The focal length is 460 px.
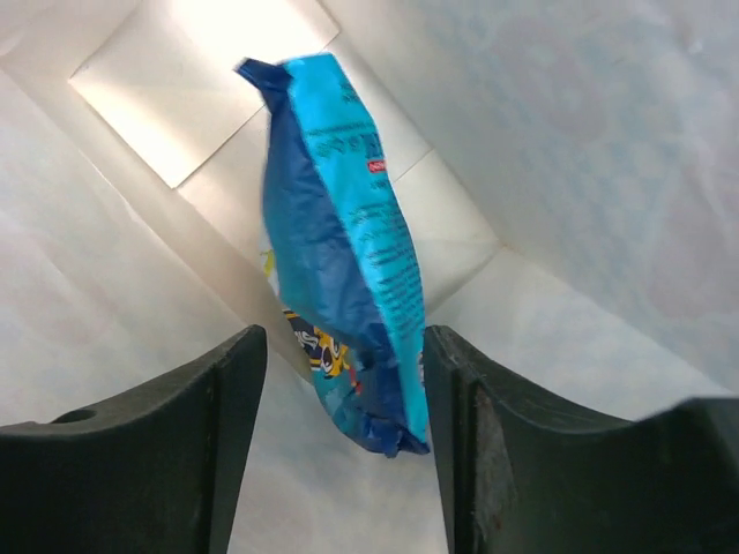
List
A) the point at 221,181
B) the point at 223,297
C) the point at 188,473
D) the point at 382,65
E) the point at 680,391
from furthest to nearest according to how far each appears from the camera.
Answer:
the point at 221,181 > the point at 382,65 > the point at 223,297 > the point at 680,391 > the point at 188,473

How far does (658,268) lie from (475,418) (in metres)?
0.117

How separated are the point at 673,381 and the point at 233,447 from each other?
146mm

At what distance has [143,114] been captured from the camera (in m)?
0.287

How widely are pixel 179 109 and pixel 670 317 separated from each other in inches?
11.38

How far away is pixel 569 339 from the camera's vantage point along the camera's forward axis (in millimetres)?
208

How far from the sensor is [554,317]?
22.7 cm

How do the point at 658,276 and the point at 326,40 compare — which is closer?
the point at 658,276

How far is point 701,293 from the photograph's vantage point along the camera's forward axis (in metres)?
0.145

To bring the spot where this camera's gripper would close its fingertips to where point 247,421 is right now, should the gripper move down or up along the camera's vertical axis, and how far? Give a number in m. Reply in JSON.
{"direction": "down", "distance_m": 0.021}

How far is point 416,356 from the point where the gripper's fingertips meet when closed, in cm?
3.2

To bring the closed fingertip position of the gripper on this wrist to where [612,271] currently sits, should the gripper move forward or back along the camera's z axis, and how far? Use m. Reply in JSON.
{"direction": "forward", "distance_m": 0.044}

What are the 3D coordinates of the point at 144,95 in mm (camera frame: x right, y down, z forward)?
(-142, -117, 284)

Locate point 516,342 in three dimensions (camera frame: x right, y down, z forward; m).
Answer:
(0.077, 0.032, 0.238)

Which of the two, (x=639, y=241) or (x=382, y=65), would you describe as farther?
(x=382, y=65)

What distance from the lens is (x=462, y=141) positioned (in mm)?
265

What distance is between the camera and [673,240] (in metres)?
0.152

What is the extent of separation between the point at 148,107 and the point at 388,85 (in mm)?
154

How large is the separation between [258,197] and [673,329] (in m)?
0.246

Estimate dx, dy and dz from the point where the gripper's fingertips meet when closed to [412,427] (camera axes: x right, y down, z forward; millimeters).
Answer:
(23, 36, 14)

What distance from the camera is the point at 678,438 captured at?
3.8 cm

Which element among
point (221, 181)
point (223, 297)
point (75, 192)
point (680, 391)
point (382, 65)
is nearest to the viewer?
point (680, 391)

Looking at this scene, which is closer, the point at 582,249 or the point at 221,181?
the point at 582,249

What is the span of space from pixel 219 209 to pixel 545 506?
0.944ft

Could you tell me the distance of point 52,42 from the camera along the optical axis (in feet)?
0.753

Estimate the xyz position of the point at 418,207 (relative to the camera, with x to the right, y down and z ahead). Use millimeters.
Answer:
(34, -53, 322)

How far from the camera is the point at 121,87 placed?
28.2cm
